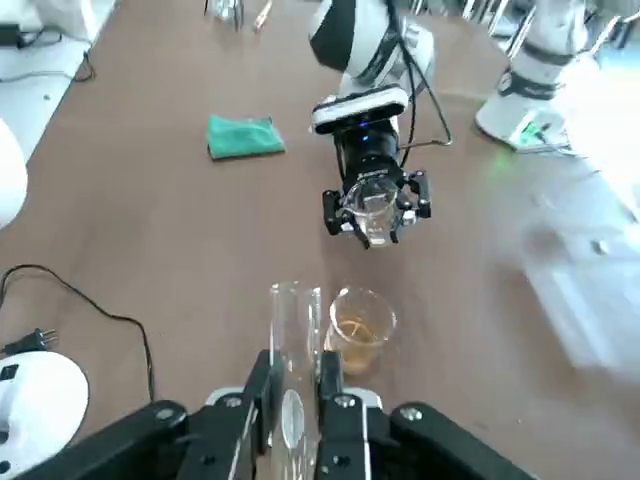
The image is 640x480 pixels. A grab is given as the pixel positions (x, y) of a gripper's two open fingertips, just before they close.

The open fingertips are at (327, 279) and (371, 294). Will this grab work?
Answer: No

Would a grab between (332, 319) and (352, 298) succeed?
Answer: No

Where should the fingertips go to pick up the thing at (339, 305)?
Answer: [[324, 311], [383, 347]]

